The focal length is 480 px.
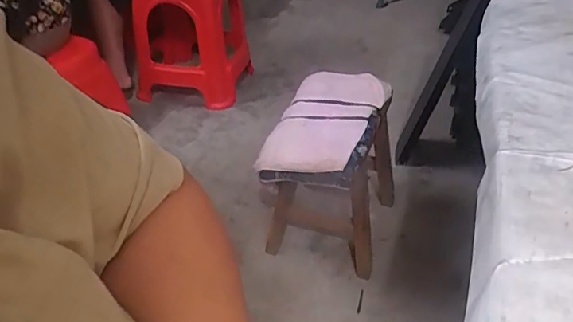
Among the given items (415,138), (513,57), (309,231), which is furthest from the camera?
(415,138)

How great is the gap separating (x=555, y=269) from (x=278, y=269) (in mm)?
731

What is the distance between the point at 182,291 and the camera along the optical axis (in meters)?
0.285

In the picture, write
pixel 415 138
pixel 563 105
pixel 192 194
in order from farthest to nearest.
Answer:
1. pixel 415 138
2. pixel 563 105
3. pixel 192 194

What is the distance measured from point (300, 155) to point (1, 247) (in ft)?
2.479

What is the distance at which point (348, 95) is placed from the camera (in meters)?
1.068

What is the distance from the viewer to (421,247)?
115.3 centimetres

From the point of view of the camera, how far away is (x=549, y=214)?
1.746 feet

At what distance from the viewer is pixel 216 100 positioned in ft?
5.309

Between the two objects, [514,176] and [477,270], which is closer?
[477,270]

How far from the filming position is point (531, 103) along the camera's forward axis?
72.8cm

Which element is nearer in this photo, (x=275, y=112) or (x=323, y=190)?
(x=323, y=190)

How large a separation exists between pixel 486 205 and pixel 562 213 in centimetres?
7.8

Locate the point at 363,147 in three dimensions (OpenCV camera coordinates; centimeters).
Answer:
(15.0, -2.7, 93.6)

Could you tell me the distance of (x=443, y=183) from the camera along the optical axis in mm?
1334

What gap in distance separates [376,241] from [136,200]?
0.945 metres

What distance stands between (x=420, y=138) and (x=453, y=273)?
584 mm

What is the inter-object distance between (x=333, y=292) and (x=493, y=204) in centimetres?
58.8

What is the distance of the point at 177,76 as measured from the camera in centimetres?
163.2

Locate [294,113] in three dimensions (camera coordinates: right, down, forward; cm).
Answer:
(1.6, -10.2, 103.2)

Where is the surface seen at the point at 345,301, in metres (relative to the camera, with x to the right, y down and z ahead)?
(0.130, 0.309, 1.055)

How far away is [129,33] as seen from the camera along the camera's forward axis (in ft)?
5.187
